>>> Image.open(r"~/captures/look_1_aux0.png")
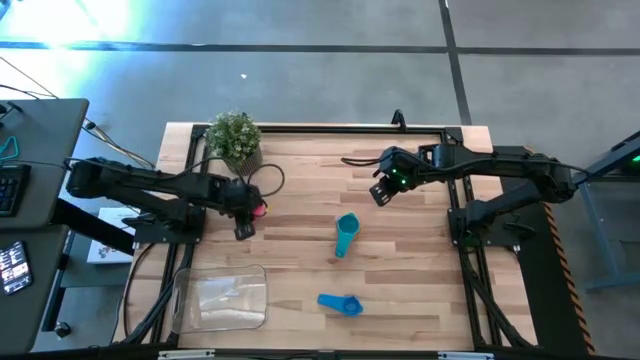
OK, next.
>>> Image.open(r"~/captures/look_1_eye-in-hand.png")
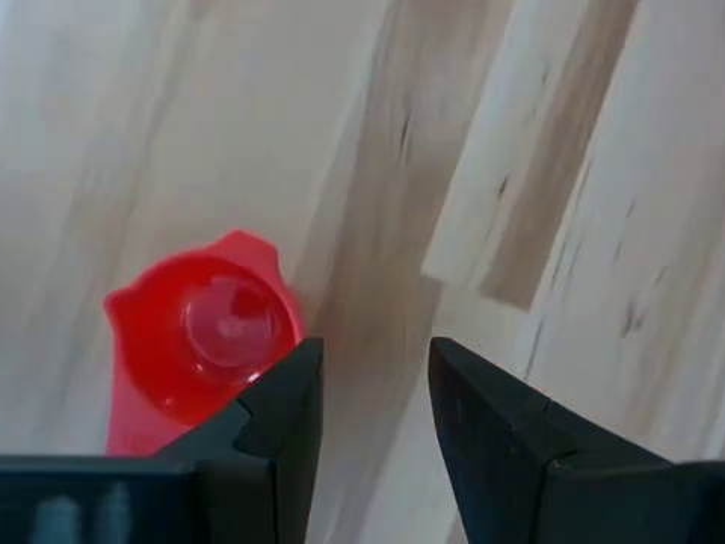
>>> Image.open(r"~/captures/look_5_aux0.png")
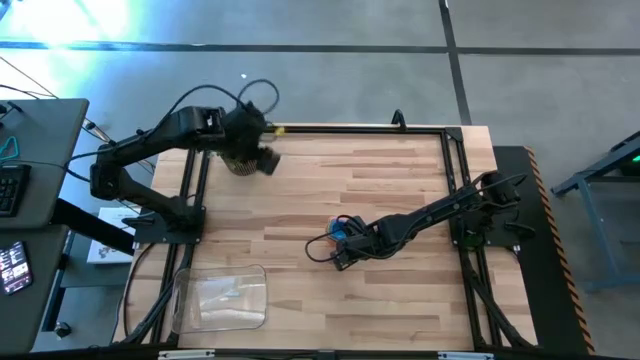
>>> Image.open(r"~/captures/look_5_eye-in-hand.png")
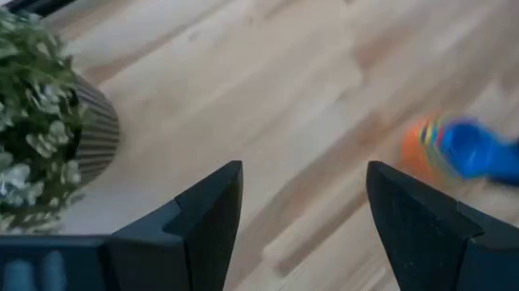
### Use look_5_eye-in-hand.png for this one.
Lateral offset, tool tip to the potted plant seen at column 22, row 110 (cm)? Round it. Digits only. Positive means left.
15

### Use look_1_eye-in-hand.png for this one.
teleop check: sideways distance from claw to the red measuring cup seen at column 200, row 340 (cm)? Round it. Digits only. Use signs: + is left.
6

